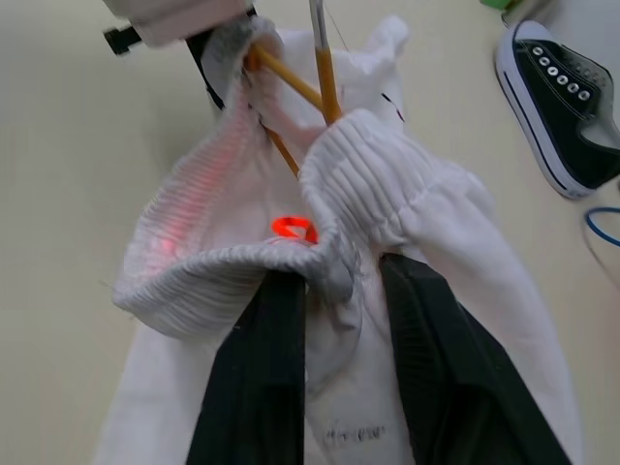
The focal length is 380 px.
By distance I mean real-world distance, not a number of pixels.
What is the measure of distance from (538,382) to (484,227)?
0.134 ft

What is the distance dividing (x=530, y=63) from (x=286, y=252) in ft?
1.895

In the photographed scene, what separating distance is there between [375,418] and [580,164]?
1.619 ft

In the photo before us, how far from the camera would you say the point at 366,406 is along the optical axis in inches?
3.41

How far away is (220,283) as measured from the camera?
9.1 cm

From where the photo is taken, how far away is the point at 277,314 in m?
0.069

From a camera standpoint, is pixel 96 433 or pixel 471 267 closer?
pixel 471 267

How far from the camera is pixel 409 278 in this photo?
7.8 cm

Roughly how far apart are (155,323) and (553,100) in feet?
1.827

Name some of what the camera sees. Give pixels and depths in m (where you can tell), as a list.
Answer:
- gathered waistband (193, 262): 0.085 m
- orange-red cord (293, 228)
- mustard-yellow wire hanger (291, 79)

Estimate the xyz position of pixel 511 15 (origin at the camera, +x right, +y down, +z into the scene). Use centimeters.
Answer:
(32.5, -34.3, 60.0)

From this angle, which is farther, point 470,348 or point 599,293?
point 599,293

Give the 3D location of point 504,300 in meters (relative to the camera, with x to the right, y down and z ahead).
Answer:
(0.050, 0.017, 0.096)

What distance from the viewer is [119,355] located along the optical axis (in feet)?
0.685

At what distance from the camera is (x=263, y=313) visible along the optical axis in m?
0.069

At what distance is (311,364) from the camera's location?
88mm

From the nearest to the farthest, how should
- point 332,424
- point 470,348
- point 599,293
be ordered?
point 470,348
point 332,424
point 599,293

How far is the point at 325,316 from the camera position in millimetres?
88
